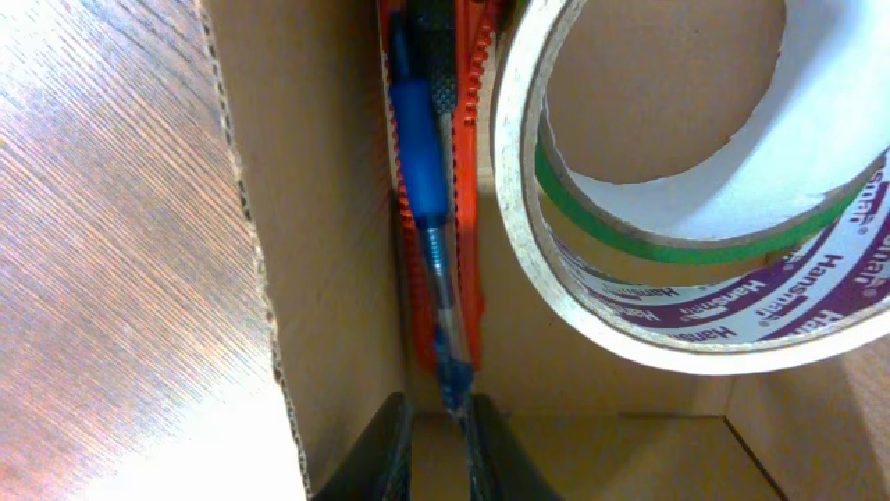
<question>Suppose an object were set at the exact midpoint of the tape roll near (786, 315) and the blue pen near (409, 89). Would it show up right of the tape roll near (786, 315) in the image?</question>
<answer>no</answer>
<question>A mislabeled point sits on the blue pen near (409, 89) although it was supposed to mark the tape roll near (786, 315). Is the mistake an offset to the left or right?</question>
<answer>left</answer>
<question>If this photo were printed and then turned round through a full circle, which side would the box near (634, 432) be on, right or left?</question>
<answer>right</answer>
